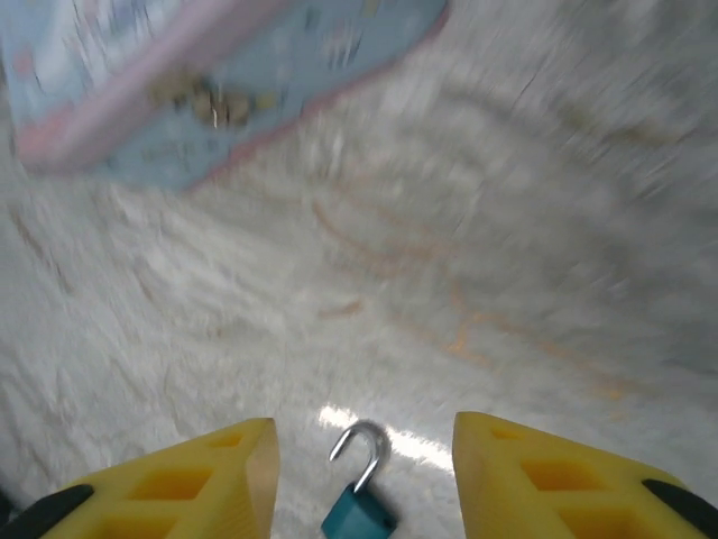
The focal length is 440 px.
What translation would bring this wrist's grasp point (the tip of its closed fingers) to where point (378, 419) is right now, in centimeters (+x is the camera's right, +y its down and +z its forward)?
(0.6, 2.6, 8.7)

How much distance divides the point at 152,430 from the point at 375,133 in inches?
8.38

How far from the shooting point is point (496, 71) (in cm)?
15.6

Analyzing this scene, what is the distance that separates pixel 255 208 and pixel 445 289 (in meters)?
0.105

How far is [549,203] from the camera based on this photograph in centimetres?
14.7

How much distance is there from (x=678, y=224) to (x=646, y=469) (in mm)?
92

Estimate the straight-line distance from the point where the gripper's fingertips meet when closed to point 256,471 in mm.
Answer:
25

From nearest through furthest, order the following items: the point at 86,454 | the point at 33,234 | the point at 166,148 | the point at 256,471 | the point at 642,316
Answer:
the point at 256,471 < the point at 642,316 < the point at 166,148 < the point at 86,454 < the point at 33,234

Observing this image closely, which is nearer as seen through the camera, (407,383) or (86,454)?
(407,383)

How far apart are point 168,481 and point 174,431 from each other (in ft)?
0.646

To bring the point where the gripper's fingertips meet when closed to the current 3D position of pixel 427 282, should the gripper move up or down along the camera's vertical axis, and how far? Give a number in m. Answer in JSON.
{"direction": "up", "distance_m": 0.031}

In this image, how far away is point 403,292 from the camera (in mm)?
175

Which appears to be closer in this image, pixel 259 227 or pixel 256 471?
pixel 256 471

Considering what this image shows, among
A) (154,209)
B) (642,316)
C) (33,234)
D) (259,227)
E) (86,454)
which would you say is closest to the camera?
(642,316)

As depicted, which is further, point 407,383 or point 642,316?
point 407,383

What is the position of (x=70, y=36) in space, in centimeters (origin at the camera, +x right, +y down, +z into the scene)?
(-10.9, -8.7, 16.2)

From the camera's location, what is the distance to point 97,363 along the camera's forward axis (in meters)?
0.287

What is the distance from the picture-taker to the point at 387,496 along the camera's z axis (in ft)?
0.582

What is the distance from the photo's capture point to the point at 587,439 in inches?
5.54

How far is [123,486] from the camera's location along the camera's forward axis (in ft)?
0.213

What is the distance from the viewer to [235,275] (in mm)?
222

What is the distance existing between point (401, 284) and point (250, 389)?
0.097 meters

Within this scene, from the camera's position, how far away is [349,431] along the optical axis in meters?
0.186

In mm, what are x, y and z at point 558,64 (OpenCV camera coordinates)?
(66, -69, 146)

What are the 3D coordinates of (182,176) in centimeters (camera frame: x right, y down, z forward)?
(-9.1, -4.7, 22.2)

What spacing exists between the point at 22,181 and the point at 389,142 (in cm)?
32.5

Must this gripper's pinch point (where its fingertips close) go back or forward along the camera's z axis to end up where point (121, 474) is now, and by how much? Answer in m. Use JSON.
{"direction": "back", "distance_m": 0.025}
